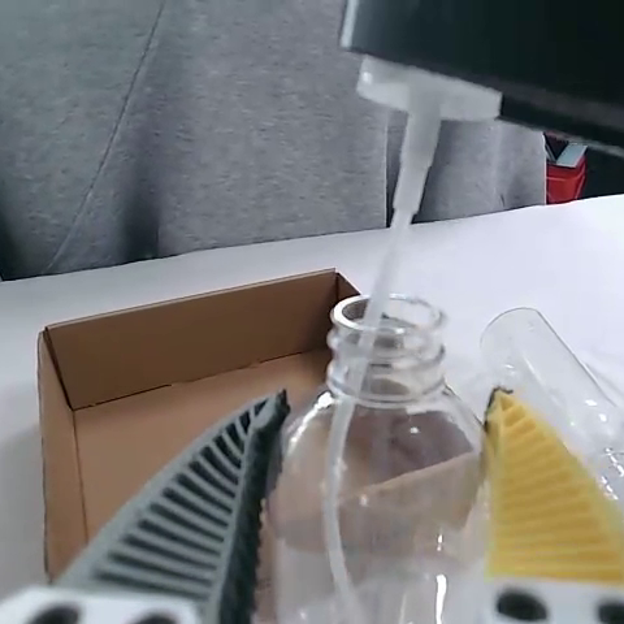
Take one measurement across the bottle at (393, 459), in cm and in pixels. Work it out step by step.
True size ≈ 4.0 cm
Edges: (276, 459), (484, 459)
Apparent size = 484 - 276 = 208 px
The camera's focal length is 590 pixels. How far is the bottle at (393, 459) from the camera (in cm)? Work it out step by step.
Distance from the camera = focal length · true size / apparent size = 590 · 4.0 / 208 = 11.3 cm
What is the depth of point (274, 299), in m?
0.39
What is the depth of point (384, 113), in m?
0.52
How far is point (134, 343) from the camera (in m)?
0.37
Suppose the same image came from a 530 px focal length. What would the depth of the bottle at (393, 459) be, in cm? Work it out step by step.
Distance from the camera = focal length · true size / apparent size = 530 · 4.0 / 208 = 10.2 cm
